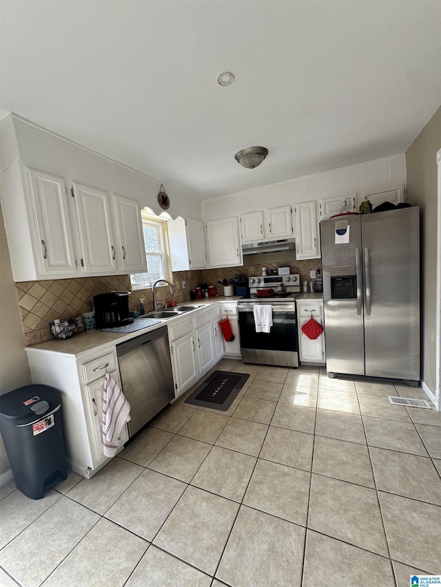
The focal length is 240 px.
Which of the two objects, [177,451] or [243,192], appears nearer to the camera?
[177,451]

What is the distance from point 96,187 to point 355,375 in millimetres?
3253

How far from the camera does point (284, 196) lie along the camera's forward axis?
3350mm

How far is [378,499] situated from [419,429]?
83 centimetres

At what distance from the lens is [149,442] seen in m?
2.00

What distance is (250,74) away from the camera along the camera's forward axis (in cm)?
143

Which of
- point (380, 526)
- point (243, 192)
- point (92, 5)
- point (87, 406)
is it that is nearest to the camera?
point (92, 5)

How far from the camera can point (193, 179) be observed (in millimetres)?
2992

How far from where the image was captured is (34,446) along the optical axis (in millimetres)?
1498

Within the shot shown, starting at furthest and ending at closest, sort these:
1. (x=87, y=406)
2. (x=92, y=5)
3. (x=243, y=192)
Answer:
1. (x=243, y=192)
2. (x=87, y=406)
3. (x=92, y=5)

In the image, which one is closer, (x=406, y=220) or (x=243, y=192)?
(x=406, y=220)

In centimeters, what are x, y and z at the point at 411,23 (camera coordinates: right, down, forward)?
(94, -133, 120)

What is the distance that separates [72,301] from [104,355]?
2.42ft

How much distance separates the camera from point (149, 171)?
2.66 m

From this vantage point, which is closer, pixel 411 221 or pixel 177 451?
pixel 177 451

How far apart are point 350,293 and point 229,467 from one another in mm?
2020

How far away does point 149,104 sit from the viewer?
1.61 meters

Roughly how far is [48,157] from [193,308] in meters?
1.99

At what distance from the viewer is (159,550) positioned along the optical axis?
1.22 meters

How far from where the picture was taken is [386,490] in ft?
4.72

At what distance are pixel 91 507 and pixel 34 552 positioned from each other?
0.29m

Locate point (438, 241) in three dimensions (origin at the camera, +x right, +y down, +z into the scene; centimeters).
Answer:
(180, -43, 201)

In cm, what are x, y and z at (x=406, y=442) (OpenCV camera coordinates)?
(135, 108, 177)
